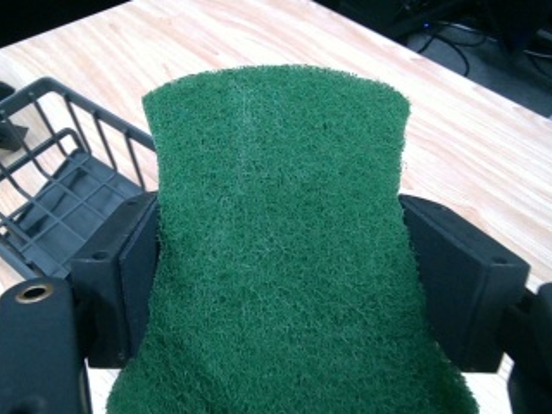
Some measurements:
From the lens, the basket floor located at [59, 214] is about 0.244 metres away.
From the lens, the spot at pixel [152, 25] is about 0.455 metres away.
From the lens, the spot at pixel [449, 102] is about 0.392 metres away.
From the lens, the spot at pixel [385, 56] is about 0.438 metres away.
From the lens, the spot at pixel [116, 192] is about 0.253 metres away.
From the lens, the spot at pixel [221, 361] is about 0.076 metres away.
